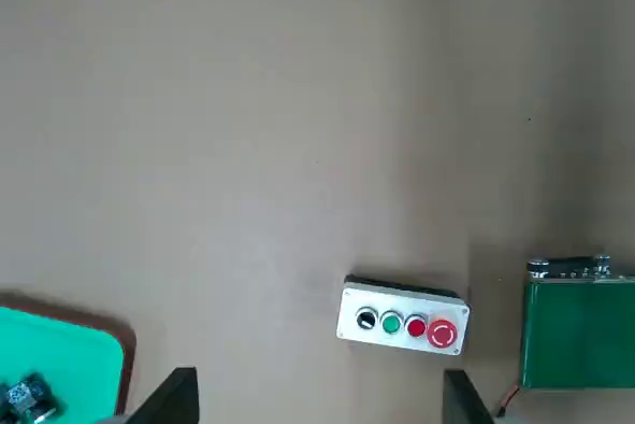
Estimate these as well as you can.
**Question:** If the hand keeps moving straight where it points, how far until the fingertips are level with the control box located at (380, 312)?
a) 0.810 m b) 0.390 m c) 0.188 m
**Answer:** b

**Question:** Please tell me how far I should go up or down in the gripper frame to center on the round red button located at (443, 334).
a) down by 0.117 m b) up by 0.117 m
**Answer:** a

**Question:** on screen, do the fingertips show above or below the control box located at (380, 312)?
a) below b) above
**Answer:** a

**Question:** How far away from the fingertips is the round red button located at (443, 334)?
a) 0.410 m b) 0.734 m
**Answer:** a

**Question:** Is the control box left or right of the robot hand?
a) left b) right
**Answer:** b

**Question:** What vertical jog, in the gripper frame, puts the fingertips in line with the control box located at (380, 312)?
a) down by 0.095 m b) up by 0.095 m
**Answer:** a

